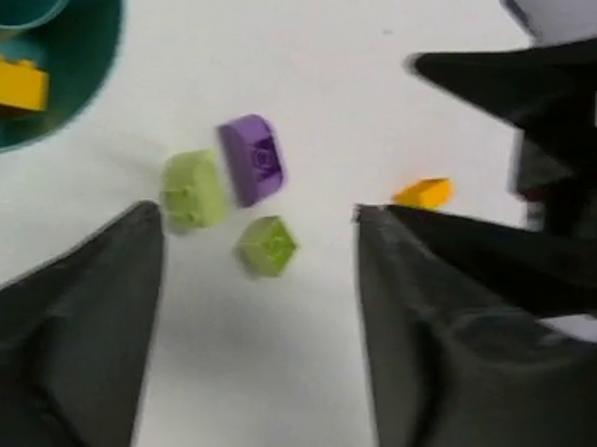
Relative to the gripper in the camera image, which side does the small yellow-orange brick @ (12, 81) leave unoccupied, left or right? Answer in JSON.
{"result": "right"}
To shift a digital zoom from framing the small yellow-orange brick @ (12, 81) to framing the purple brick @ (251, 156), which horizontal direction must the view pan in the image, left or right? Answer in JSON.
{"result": "right"}
